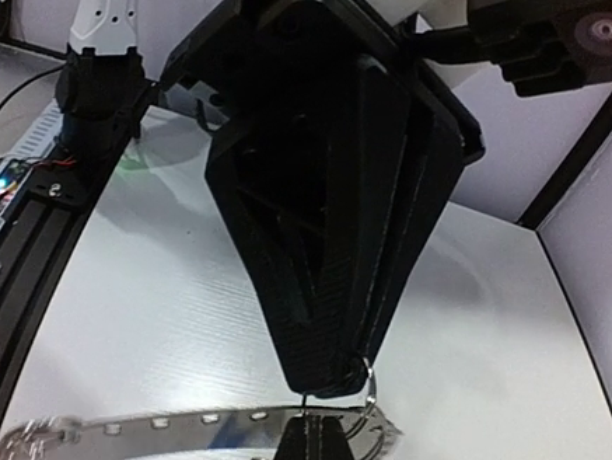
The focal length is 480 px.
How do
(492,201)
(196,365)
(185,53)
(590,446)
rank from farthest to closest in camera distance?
(492,201) > (590,446) > (196,365) > (185,53)

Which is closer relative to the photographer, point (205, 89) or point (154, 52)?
point (205, 89)

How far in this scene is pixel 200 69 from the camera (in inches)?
5.25

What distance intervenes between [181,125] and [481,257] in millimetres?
489

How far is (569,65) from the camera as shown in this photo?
0.101 metres

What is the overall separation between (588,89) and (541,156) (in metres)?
0.152

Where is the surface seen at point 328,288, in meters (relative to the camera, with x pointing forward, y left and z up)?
(0.111, -0.005, -0.013)

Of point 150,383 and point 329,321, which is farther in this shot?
point 150,383

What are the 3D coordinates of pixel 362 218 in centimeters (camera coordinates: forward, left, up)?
(11.0, -1.3, 0.3)

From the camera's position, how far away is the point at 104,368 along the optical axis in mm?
370

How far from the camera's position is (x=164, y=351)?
1.333 feet

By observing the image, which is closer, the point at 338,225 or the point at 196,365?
the point at 338,225

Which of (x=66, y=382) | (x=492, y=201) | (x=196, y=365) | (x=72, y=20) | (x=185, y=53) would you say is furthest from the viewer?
(x=492, y=201)

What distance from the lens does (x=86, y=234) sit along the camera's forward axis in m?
0.459

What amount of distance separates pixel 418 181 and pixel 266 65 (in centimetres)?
5.2

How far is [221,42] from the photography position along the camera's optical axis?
124 mm

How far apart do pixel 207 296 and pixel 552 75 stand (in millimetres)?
411

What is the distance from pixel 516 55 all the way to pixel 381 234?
0.055 m

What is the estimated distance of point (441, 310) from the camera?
58.5 centimetres

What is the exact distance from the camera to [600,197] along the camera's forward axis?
73.5cm

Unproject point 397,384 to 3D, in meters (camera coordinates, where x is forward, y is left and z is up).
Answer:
(0.476, -0.093, -0.161)

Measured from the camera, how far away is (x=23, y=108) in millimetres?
548

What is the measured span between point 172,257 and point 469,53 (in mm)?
415
